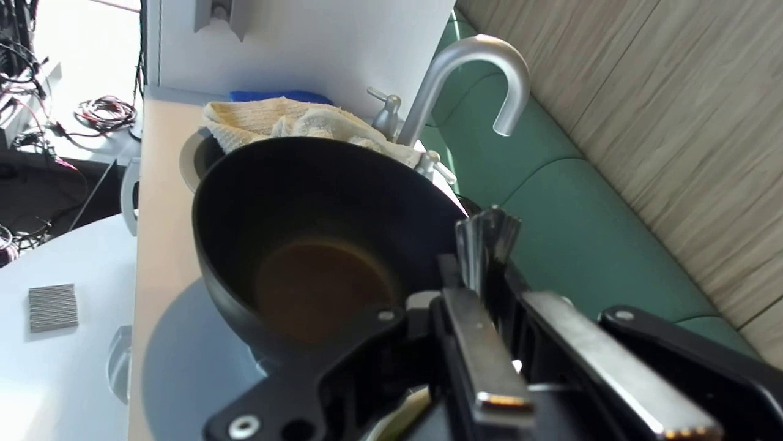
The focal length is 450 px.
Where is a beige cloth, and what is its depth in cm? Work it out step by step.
Pixel: (243, 123)
Endpoints: (204, 120), (383, 135)
Apparent size = √((383 - 204)² + (135 - 120)²) = 180 px
Real size ≈ 16.5 cm
Distance = focal length · real size / apparent size = 450 · 16.5 / 180 = 41.2 cm
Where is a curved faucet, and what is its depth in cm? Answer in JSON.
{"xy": [485, 48], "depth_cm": 38.2}
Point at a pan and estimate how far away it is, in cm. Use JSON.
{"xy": [325, 222], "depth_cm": 31.5}
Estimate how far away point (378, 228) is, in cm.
32.0
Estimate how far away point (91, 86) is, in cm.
216.4
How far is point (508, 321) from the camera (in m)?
0.148
